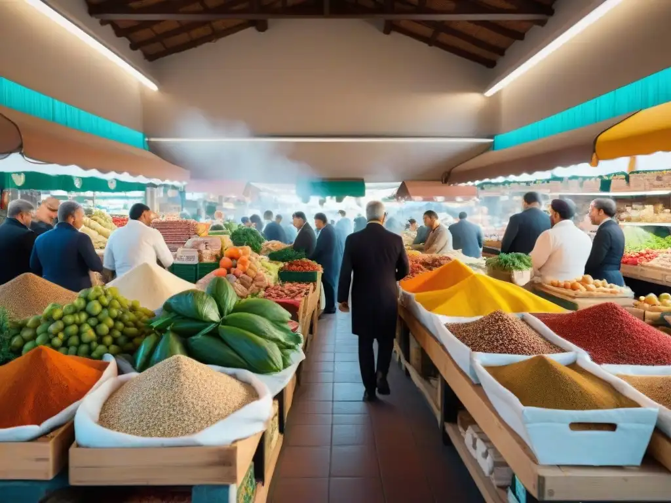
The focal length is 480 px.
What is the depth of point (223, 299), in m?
2.361
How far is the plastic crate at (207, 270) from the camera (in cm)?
456.6
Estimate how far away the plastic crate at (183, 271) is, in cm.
453.9
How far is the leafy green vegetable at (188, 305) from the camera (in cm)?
211.5
